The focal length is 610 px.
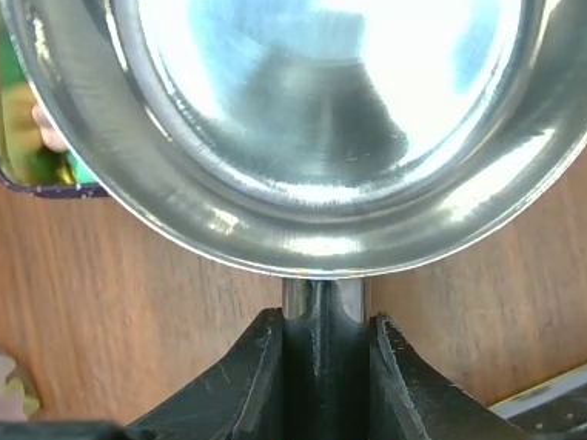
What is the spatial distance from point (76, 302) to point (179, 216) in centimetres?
14.7

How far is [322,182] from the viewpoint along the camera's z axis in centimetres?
11.6

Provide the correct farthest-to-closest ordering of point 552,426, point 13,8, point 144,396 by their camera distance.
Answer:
point 144,396 → point 552,426 → point 13,8

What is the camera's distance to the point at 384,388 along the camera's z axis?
94mm

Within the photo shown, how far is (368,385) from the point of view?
0.120 meters

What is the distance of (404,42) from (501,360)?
147 mm

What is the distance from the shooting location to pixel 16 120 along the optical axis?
204 mm

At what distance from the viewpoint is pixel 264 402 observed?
9.4 cm

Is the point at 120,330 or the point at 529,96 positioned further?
the point at 120,330

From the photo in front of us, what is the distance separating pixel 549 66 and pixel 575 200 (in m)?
0.120

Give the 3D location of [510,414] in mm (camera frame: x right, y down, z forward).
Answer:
(77, 69, 207)

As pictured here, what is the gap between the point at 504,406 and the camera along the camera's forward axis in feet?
0.702

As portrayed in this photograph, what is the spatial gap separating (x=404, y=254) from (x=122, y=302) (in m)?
0.157

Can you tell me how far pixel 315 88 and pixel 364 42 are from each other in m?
0.013

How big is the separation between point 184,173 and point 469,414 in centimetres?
6.6

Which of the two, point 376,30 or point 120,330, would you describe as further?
point 120,330

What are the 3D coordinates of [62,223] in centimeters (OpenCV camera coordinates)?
(-8.9, 0.2, 24.0)

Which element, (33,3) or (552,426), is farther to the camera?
(552,426)

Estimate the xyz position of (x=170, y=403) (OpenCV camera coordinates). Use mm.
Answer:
(-18, 28, 91)

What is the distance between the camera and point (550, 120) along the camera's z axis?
0.361 feet

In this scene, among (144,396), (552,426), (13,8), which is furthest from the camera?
(144,396)

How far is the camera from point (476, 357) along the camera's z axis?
0.726 feet

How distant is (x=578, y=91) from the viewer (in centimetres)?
10.9
